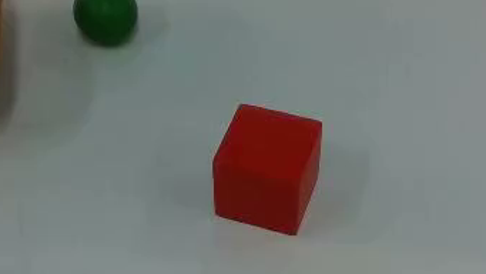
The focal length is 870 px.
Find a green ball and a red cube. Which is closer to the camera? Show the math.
Green ball: at (106, 3), depth ≈ 57.5 cm
Red cube: at (268, 157), depth ≈ 46.1 cm
Compare the depths: 46.1 < 57.5
Answer: red cube
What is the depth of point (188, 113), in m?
0.555
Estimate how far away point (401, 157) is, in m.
0.523
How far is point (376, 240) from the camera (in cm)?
48.4
